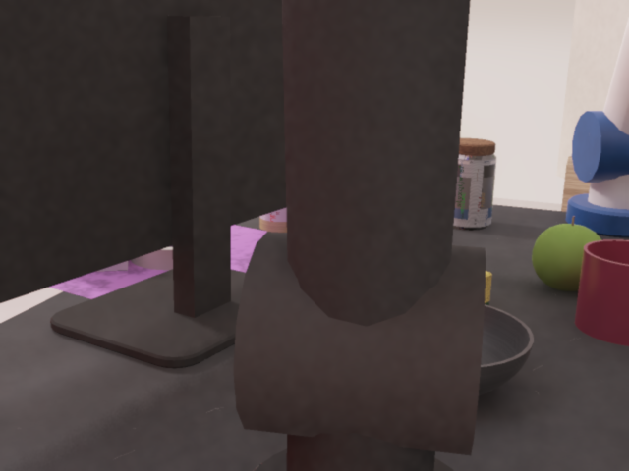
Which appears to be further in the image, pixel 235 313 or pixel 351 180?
pixel 235 313

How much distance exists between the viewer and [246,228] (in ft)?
3.56

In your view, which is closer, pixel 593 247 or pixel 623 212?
pixel 593 247

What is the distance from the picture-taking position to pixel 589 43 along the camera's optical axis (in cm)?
561.2

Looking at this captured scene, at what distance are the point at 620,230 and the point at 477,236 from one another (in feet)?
0.64

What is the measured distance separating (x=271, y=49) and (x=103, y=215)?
0.887ft

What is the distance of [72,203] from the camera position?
62.7 cm

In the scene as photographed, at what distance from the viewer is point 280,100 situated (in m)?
0.85

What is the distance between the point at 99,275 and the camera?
881 mm

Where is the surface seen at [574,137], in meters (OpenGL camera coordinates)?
(0.374, 0.141, -1.150)

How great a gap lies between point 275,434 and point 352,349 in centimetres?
22.7

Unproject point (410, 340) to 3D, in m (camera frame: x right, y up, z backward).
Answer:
(0.042, -0.046, -0.352)

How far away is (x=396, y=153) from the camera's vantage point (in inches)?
12.74

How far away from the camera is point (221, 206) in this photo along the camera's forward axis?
74.7cm

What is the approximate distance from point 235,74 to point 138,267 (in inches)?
10.53

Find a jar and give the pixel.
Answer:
[475,183]

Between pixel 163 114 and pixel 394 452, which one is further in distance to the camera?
pixel 163 114

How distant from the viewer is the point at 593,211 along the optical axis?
109.5 centimetres
